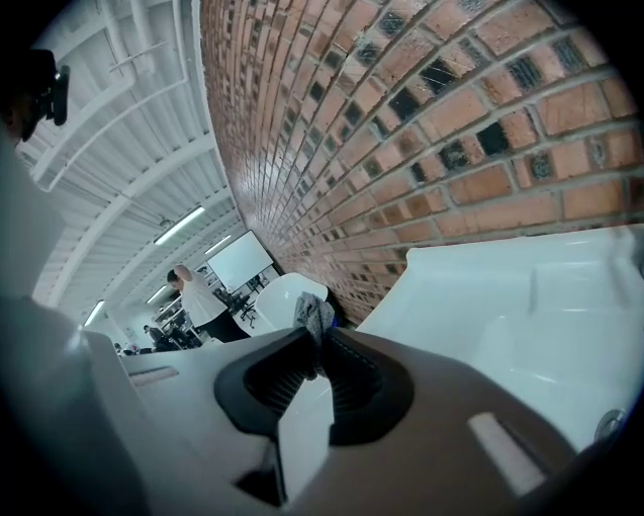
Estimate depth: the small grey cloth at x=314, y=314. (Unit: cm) ~11cm
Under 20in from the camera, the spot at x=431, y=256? yes
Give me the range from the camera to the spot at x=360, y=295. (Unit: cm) ~84cm
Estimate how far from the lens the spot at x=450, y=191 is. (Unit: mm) ~216mm
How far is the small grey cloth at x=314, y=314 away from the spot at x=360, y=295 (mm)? ~786mm
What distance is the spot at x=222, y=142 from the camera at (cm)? ~102cm
